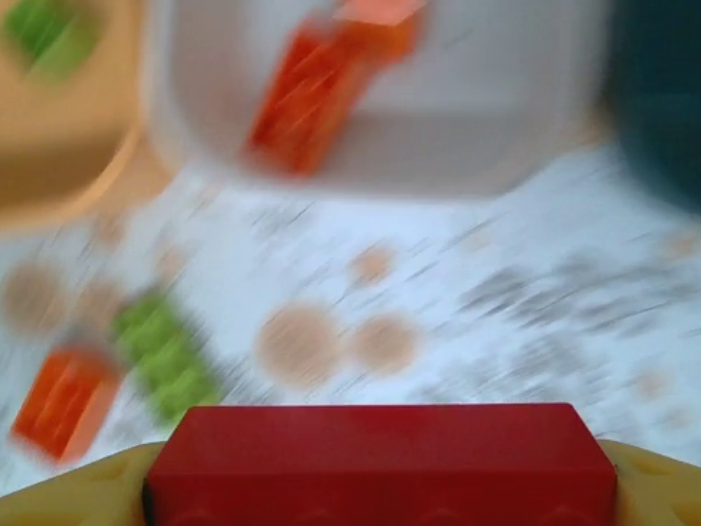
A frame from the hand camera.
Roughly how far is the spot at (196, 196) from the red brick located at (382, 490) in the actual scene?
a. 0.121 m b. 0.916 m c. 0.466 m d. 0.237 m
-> d
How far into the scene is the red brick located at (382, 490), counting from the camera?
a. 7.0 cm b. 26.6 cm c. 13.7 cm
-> a
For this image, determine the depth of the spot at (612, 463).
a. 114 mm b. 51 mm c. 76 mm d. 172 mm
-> c
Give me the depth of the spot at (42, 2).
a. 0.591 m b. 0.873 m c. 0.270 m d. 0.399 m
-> c
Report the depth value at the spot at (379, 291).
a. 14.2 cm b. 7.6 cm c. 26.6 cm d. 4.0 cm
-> c
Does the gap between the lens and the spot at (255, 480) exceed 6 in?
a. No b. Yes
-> a
